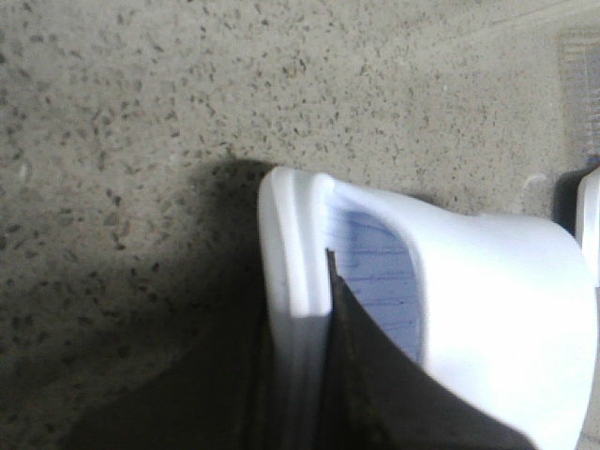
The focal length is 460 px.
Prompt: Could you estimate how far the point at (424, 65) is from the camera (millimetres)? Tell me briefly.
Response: About 209 mm.

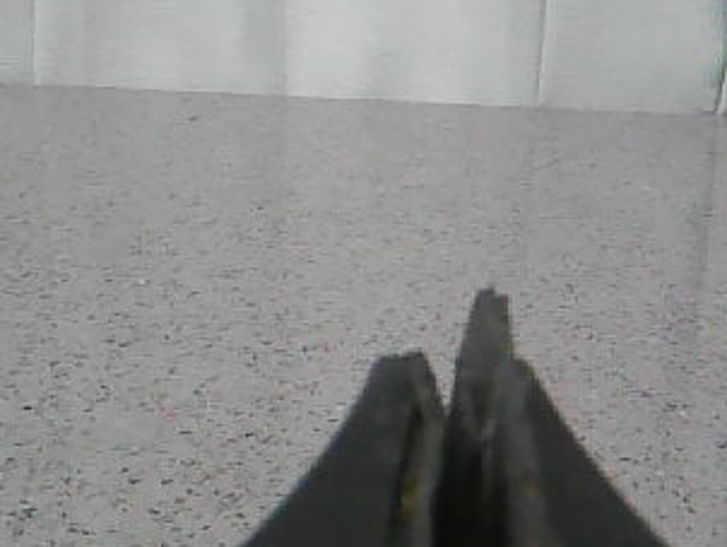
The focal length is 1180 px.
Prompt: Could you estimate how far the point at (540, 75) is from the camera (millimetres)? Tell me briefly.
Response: About 738 mm.

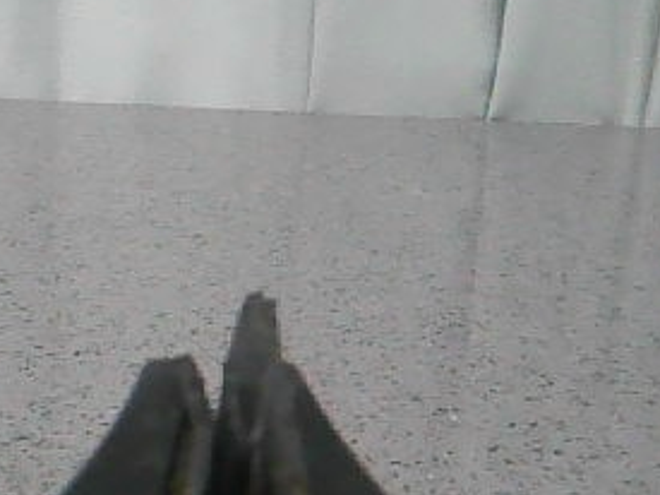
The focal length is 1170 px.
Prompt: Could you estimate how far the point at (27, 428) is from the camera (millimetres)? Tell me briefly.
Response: About 348 mm.

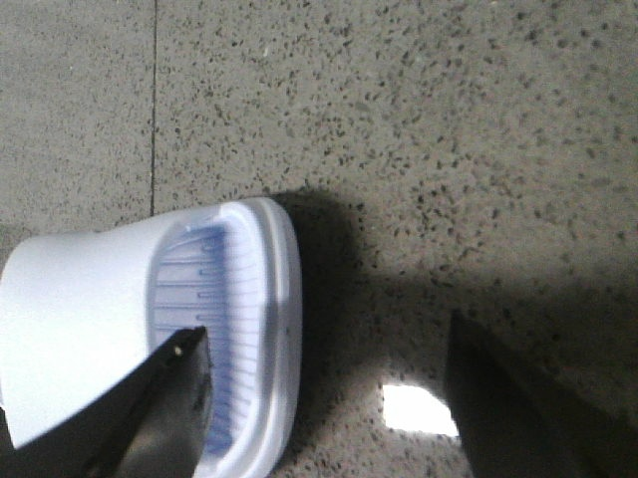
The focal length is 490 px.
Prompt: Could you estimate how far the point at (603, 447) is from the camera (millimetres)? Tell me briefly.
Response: About 65 mm.

